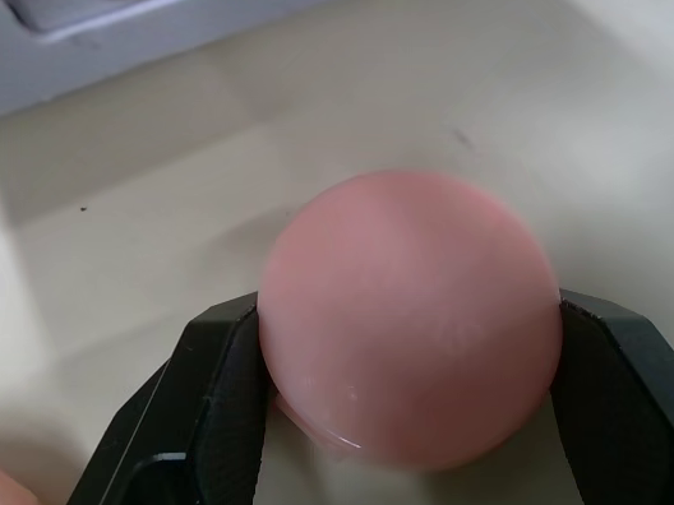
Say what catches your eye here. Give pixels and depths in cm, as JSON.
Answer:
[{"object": "pink sponge", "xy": [409, 319], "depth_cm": 8.4}]

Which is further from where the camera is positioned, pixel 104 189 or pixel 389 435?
pixel 104 189

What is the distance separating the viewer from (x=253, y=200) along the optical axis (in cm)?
12.1

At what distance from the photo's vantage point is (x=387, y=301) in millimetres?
86

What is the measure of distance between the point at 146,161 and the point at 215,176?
0.019 meters

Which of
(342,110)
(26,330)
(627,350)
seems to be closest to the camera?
(627,350)

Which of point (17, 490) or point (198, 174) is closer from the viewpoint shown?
point (17, 490)

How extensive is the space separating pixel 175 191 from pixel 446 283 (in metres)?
0.073

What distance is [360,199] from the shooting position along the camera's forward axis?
0.096m

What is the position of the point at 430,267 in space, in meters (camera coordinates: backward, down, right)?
(-0.088, 0.003, 0.016)

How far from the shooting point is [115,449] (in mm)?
64

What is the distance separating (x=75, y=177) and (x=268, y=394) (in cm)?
8.0

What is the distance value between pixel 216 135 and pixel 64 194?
0.131 feet

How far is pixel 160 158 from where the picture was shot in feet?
0.426

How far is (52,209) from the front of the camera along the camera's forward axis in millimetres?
123

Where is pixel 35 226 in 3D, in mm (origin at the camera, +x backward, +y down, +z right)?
(-121, -6, -72)

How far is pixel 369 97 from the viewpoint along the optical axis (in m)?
0.140

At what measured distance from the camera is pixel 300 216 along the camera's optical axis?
0.323 ft
